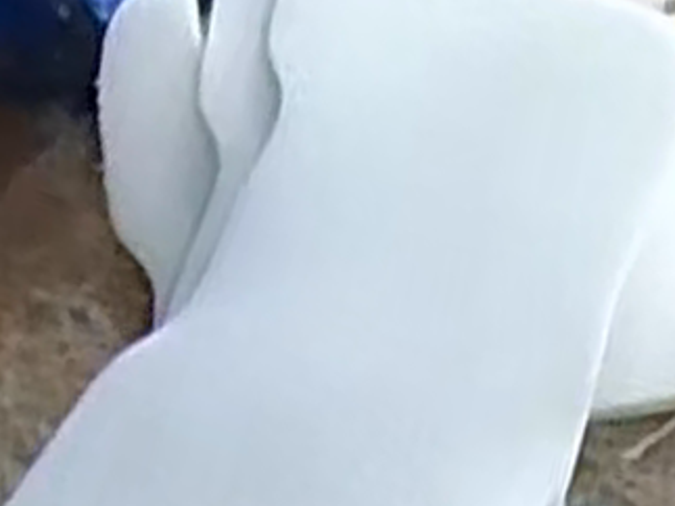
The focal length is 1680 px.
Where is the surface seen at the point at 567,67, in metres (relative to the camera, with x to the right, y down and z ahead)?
(0.068, -0.055, 0.494)

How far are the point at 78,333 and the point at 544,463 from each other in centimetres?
15.6

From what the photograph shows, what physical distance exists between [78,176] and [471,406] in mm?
167

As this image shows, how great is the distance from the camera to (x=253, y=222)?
0.49 m

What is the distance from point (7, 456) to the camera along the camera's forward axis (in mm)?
493

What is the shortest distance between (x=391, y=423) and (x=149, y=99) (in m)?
0.14

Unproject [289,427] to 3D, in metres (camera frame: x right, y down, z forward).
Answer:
(-0.012, 0.046, 0.444)

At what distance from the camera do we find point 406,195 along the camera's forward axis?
0.48m

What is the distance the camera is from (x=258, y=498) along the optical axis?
430mm

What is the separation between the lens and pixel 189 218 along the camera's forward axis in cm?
51.7

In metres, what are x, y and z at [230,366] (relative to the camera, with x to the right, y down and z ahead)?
(-0.029, 0.031, 0.456)

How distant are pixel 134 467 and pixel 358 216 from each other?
0.321 feet

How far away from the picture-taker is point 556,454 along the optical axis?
0.43m

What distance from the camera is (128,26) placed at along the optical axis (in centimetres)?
51.4

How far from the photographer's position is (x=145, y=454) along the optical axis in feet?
1.46

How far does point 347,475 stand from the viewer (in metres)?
0.43

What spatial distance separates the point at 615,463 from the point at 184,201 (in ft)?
0.52
